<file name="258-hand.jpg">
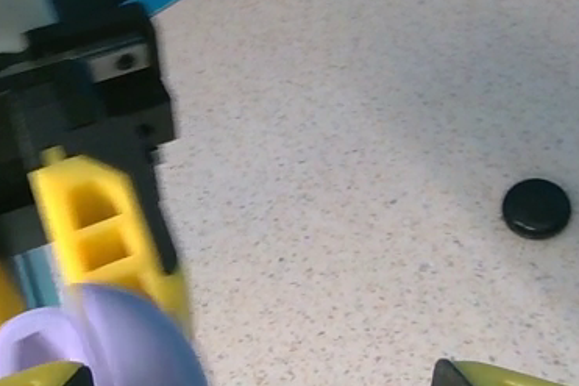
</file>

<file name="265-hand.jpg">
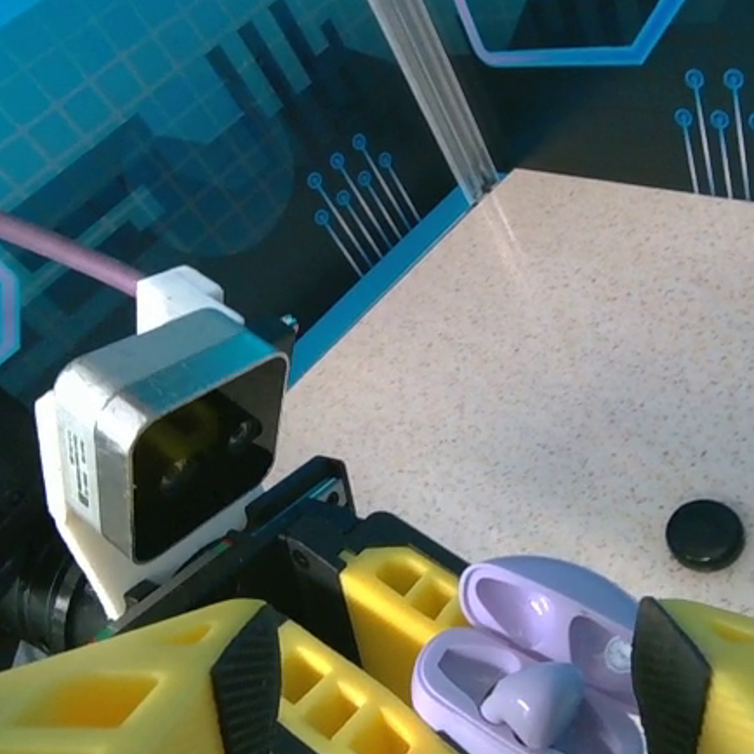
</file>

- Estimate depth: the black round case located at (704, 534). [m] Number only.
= 0.435
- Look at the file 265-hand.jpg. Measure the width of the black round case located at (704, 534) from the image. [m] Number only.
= 0.048
